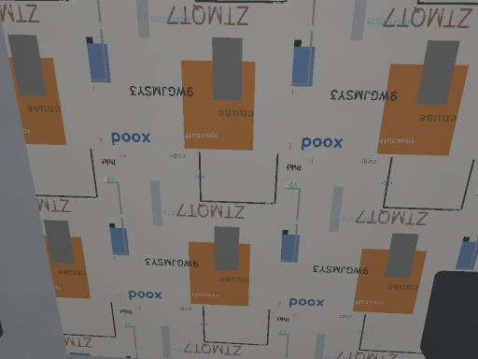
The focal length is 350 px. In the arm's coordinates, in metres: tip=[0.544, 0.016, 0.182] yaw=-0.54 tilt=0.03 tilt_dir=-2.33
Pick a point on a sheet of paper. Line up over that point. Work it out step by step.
Sheet of paper: pixel (249, 170)
Going straight down, the gripper lands at: (233, 171)
Offset right in the image: about 0.007 m
Offset up in the image: about 0.001 m
Image right, in the arm's axes = (cos(yaw), sin(yaw)) = (cos(-0.54), sin(-0.54)) = (0.858, -0.514)
Image up, in the arm's axes = (-sin(yaw), cos(yaw)) = (0.514, 0.858)
Move = offset right * image right + offset up * image up = 0.007 * (0.858, -0.514) + 0.001 * (0.514, 0.858) = (0.007, -0.003) m
Target = tip + move = (0.544, 0.016) + (0.007, -0.003) = (0.551, 0.013) m
Length of the move = sqrt(0.007^2 + (-0.003)^2) = 0.008 m
Lined up already (within 0.02 m)? 0.008 < 0.02, so yes
